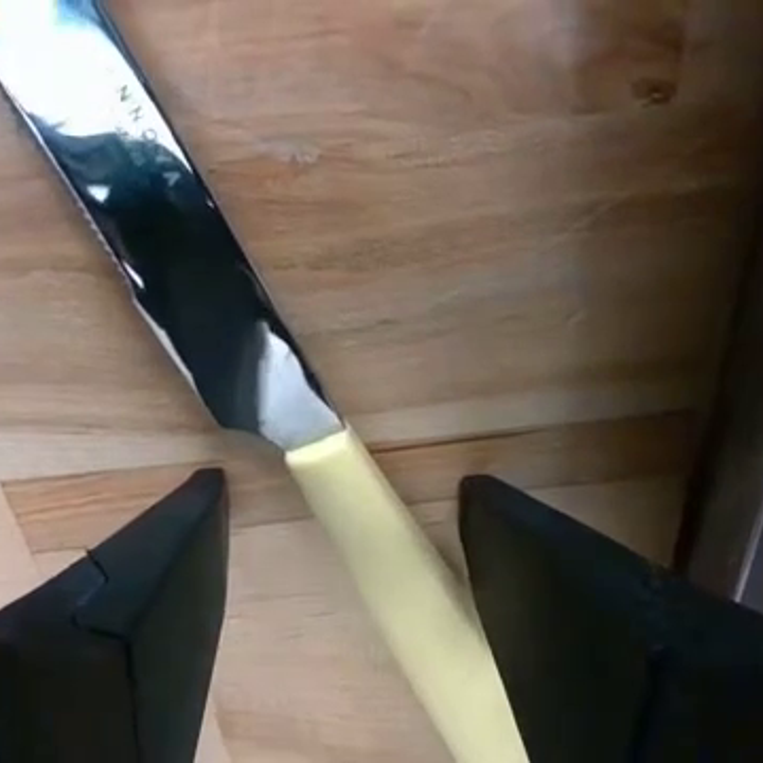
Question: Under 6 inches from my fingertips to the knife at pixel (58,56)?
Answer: Yes.

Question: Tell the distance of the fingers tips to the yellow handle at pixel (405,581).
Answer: 14 millimetres.

